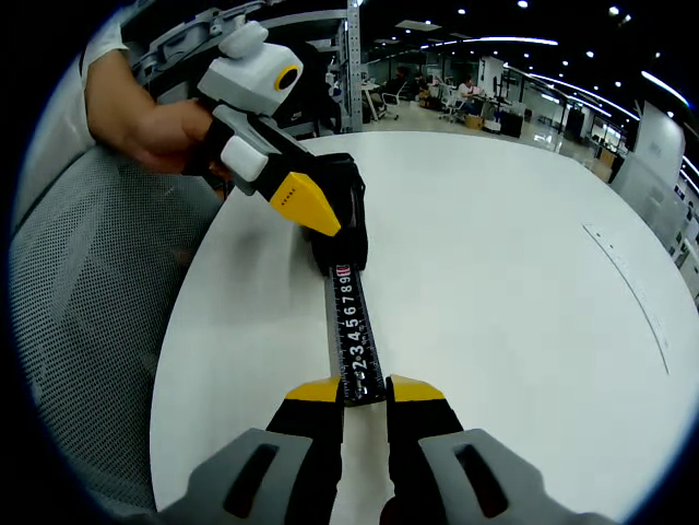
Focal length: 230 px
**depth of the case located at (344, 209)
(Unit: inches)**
~6.4 in

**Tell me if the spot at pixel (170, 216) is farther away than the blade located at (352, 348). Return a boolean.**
true

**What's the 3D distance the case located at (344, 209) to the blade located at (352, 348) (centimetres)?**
~9.6 cm

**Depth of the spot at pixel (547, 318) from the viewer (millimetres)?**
~154 mm

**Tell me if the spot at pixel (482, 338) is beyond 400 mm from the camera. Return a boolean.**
false

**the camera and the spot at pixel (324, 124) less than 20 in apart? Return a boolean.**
false

